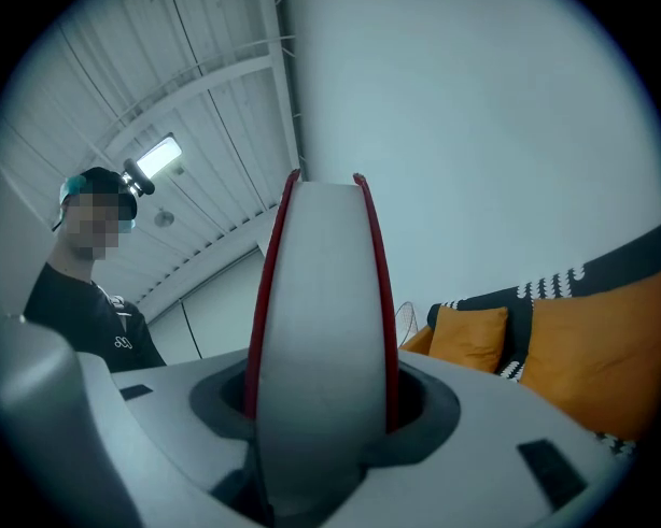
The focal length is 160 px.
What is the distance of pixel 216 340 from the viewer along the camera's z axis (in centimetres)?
184.7

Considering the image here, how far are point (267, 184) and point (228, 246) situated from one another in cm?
99.7

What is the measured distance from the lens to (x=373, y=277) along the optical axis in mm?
90

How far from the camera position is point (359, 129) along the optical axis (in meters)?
0.823

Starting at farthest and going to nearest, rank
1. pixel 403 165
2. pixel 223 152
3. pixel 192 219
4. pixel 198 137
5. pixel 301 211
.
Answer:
pixel 192 219 > pixel 223 152 > pixel 198 137 > pixel 403 165 > pixel 301 211

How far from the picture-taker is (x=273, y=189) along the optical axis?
6.499 ft

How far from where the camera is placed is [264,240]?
210.7cm

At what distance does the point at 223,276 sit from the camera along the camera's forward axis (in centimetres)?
212.1

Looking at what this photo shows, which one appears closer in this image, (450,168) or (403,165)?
(450,168)

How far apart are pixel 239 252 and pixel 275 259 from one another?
7.882 ft

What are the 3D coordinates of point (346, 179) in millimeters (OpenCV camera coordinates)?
(132, -714, 1275)

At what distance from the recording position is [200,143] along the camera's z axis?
994 millimetres

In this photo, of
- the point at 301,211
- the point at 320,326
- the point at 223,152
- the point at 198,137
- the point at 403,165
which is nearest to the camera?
the point at 320,326

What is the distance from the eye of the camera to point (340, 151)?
1105 millimetres

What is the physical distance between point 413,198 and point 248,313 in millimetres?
2156

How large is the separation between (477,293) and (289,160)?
2152mm

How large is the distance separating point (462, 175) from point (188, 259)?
2.998 meters

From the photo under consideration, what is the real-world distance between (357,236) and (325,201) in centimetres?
3.4

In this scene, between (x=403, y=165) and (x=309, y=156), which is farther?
(x=309, y=156)

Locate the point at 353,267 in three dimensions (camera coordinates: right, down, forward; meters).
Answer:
(0.013, 0.002, 0.093)

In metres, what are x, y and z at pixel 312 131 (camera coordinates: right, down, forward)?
(-0.155, -1.194, 1.229)

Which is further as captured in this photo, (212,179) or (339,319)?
(212,179)

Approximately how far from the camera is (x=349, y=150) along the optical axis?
1.020 m
